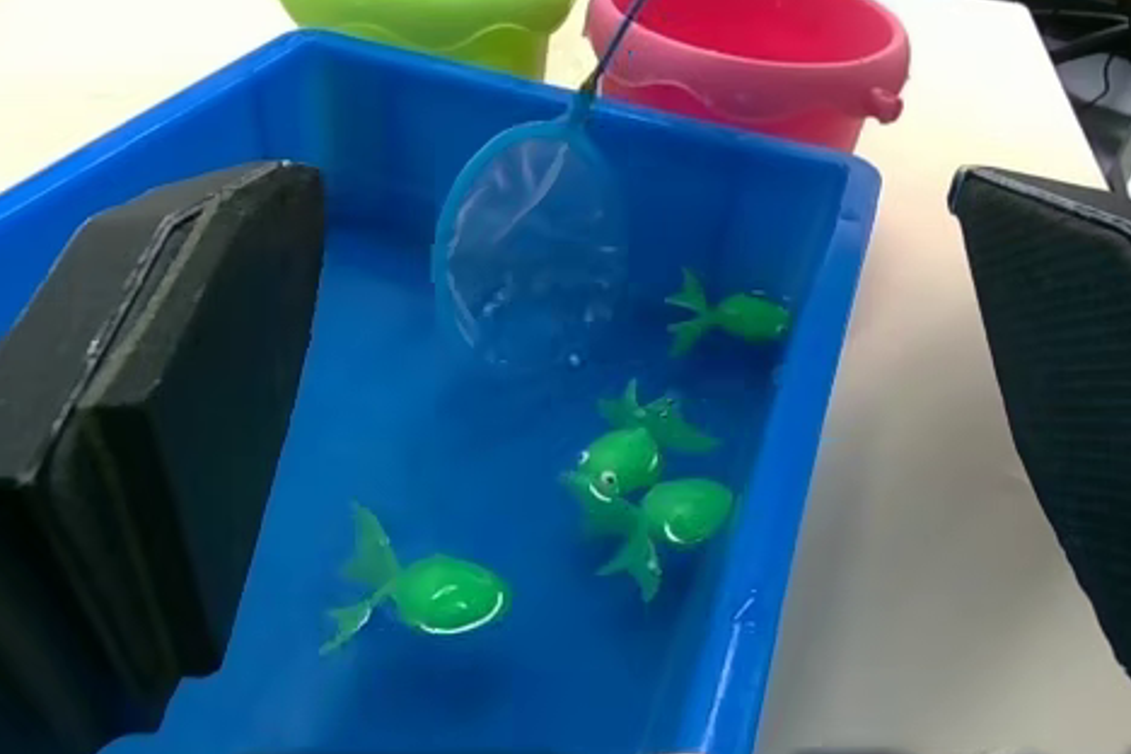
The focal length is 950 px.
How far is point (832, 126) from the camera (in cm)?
30.1
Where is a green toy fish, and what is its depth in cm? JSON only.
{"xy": [682, 511], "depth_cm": 21.2}
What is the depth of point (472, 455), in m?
0.246
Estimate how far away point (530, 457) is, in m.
0.246
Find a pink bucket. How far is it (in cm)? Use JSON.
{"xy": [731, 61], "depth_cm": 28.8}
